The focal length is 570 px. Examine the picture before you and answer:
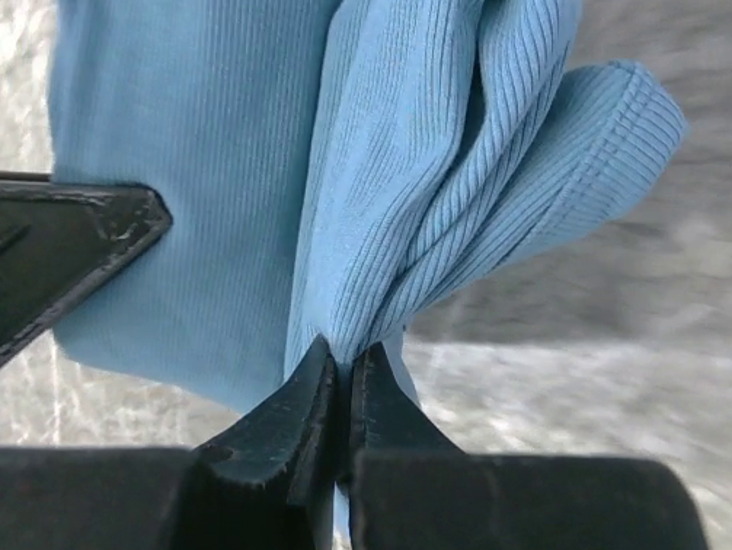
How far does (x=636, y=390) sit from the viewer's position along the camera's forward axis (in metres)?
0.22

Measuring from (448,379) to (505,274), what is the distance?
58 mm

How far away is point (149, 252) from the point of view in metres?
0.18

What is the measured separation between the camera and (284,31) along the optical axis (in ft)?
0.50

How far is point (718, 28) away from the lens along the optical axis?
18.0cm

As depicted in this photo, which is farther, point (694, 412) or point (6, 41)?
point (6, 41)

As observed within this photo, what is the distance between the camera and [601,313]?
0.22m

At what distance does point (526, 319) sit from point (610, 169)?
0.12m

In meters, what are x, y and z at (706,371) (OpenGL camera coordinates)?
(0.124, -0.035, -0.206)

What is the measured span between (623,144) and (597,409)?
0.451 feet

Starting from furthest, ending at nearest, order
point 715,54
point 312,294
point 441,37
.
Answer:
point 715,54
point 312,294
point 441,37

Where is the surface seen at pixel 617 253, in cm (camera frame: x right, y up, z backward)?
(9.4, 0.8, -21.1)

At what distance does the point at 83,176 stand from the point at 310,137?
7.0 cm

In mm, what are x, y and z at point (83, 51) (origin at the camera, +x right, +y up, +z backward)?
(-78, 62, -158)

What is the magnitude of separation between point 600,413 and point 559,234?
0.12 metres

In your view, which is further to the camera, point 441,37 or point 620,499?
point 441,37

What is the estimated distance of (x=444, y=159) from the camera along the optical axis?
4.83 inches

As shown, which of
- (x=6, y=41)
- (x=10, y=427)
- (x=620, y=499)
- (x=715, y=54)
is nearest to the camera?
(x=620, y=499)

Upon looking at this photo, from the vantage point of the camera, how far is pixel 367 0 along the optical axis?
14.2cm

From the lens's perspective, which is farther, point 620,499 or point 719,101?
point 719,101

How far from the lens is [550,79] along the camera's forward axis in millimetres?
129

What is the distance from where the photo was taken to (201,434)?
36.5cm

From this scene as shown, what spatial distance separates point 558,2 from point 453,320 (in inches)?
6.06
